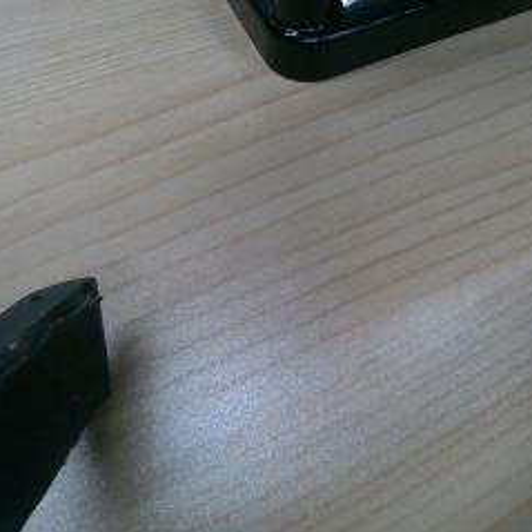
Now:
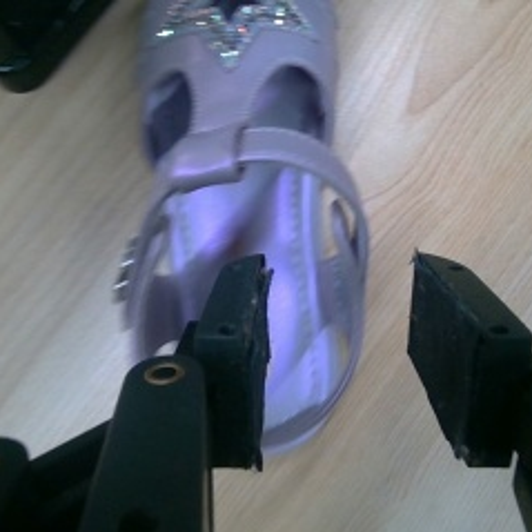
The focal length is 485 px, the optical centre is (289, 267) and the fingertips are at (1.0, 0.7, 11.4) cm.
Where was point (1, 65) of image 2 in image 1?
[289, 28]
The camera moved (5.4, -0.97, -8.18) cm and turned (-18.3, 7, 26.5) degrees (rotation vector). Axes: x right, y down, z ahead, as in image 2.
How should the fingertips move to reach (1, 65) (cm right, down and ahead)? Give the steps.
Match in image 1: (289, 28)
Lens distortion: small
Without the rotation = (289, 28) rotated by (18.3, -7, -26.5) degrees = (44, -163)
Shift in y = -163 - 65 = -228 px
Pixels from centre = -163 - 267 = -430 px
Depth = (focal length * move down - pixels from centre * move ahead) / shift = (485 * (-0.97) - (-430) * (-8.18)) / (-228) = (-470.45 - 3517.4) / (-228) = -3987.85 / (-228) = 17.5 cm
Right of the camera ~ -10.5 cm
Down from the camera ~ -7.4 cm
From the fingertips = (right, down, depth) - fingertips = (-10.5, -7.4, 17.5) - (1.0, 0.7, 11.4) = (-11.5, -8.1, 6.1) cm
Between the fingers? no
